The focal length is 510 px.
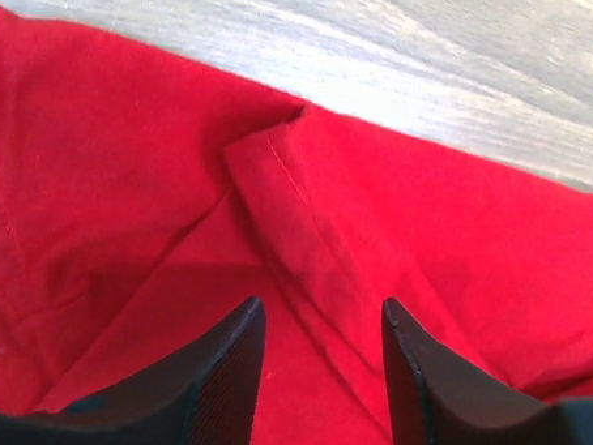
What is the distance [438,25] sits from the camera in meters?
0.19

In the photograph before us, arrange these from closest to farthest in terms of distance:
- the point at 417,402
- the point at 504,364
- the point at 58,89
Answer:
the point at 417,402 → the point at 58,89 → the point at 504,364

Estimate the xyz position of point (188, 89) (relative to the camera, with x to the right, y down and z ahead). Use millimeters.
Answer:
(-30, -37, 147)

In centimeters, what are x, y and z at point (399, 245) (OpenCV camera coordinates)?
(3.9, 0.9, 19.1)

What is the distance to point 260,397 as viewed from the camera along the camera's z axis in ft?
0.59

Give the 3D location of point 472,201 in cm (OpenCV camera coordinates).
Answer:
(7.2, -0.9, 20.4)

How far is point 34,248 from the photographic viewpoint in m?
0.14

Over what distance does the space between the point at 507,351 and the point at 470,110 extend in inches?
4.60

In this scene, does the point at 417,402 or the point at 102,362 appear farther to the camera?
the point at 102,362

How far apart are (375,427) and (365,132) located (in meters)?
0.12

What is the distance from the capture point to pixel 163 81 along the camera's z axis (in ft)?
0.47

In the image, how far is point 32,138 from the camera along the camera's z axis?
0.13 metres

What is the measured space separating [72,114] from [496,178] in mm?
159

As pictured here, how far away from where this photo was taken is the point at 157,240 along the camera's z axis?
0.15m

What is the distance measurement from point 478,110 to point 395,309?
0.12 meters

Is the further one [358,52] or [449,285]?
[449,285]

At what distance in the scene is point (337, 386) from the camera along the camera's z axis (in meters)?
0.19

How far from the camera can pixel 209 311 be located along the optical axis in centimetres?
16.0

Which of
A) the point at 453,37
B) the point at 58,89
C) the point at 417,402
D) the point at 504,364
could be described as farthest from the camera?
the point at 504,364

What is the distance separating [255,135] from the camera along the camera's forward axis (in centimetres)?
15.4

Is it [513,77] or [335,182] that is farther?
[513,77]

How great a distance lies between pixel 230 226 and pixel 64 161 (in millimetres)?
48

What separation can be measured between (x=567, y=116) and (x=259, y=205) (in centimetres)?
16.4
